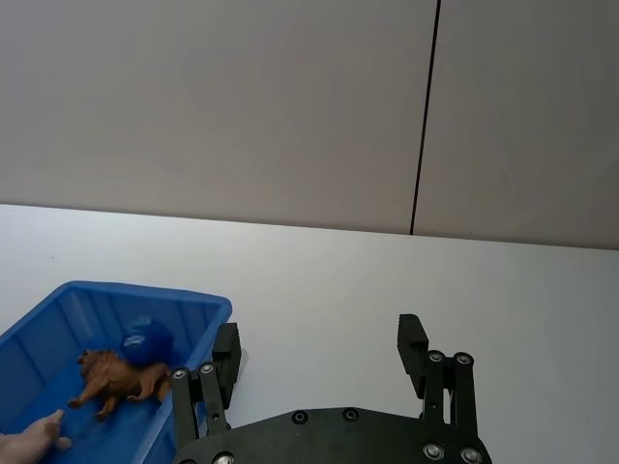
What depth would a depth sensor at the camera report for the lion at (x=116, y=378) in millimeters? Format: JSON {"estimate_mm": 329}
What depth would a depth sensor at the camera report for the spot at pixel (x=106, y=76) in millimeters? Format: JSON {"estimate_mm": 538}
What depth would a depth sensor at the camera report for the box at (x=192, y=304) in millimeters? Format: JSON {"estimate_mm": 351}
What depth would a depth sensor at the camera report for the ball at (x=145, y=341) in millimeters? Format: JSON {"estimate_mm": 334}
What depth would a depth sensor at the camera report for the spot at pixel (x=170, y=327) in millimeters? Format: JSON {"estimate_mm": 372}
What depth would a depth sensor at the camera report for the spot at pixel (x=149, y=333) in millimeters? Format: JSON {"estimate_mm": 339}
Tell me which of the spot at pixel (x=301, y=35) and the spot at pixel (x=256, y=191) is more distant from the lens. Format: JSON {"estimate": "spot at pixel (x=256, y=191)"}
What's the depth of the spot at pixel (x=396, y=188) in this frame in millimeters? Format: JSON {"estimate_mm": 545}
